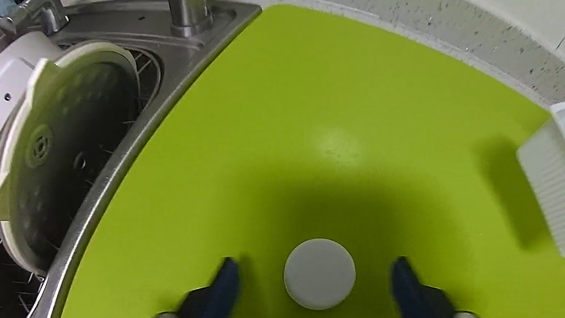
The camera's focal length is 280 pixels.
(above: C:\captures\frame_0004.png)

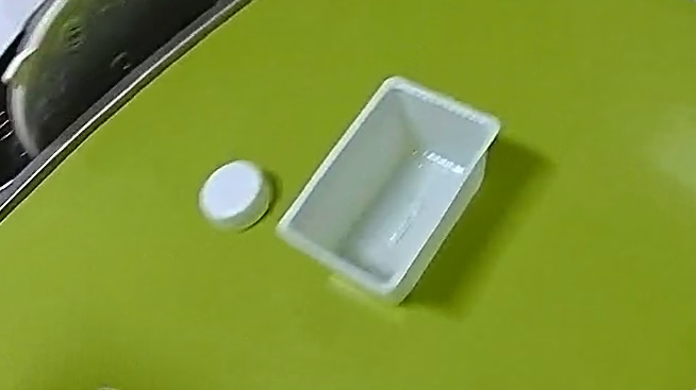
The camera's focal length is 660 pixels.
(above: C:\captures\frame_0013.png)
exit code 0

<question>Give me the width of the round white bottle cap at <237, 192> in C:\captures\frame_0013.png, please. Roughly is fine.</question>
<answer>35 millimeters</answer>
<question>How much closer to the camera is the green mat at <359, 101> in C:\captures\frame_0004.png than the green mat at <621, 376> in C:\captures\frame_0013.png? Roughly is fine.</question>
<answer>39 millimeters</answer>
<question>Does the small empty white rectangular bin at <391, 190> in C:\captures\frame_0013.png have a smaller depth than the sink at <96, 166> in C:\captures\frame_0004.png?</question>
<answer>No</answer>
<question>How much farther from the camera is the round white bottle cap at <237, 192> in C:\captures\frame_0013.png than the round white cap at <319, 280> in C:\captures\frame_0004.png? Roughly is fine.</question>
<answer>174 millimeters</answer>
